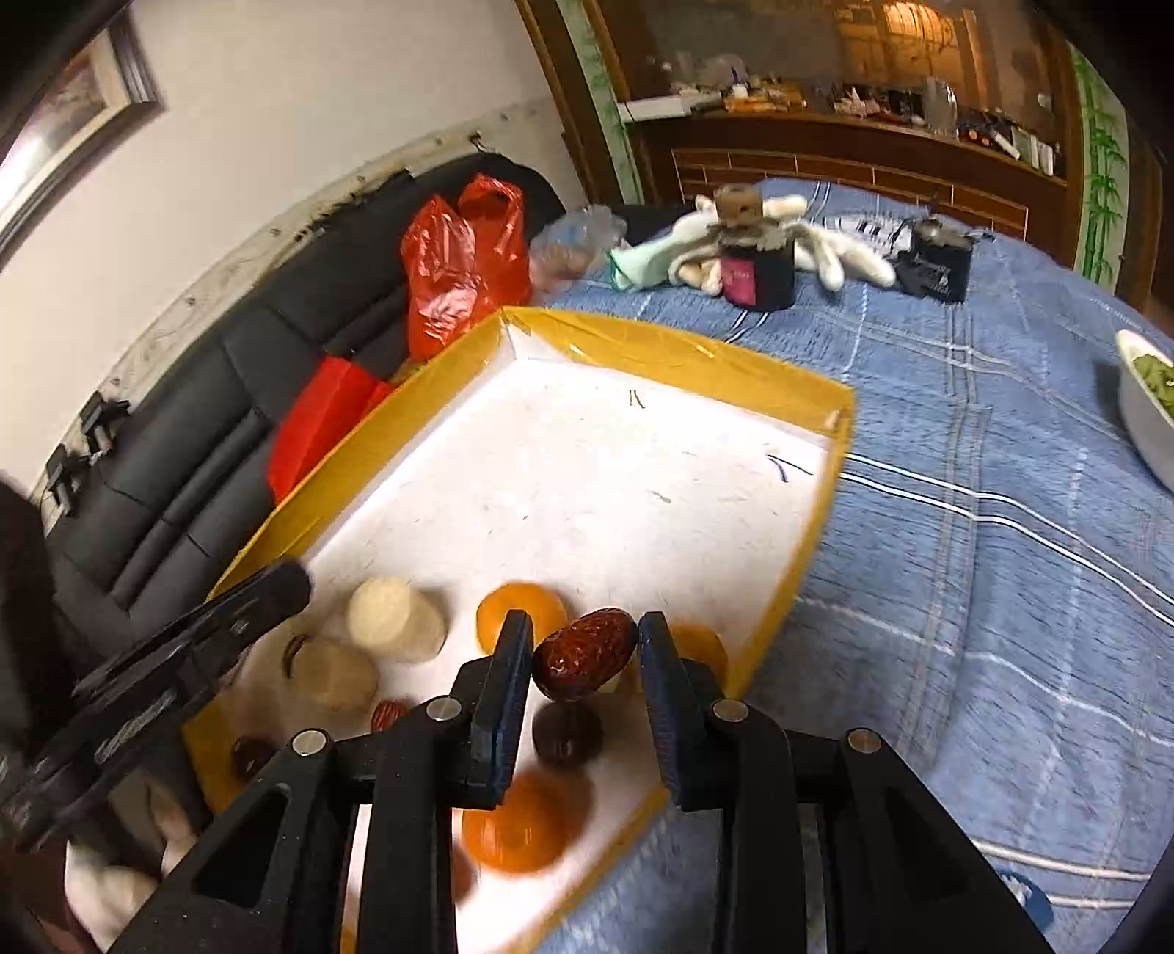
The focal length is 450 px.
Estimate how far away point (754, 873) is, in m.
0.040
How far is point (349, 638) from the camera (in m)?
0.197
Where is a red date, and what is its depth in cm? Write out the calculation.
Position in the image: (593, 647)
Edge pixels: (567, 625), (605, 682)
Apparent size = √((605 − 567)² + (682 − 625)²) = 69 px
True size ≈ 1.9 cm
Depth = focal length × true size ÷ apparent size = 450 × 1.9 ÷ 69 = 12.4 cm
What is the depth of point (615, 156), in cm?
121.6
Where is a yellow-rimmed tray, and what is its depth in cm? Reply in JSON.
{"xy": [613, 461], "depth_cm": 22.6}
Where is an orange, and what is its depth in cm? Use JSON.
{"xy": [523, 833], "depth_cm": 11.0}
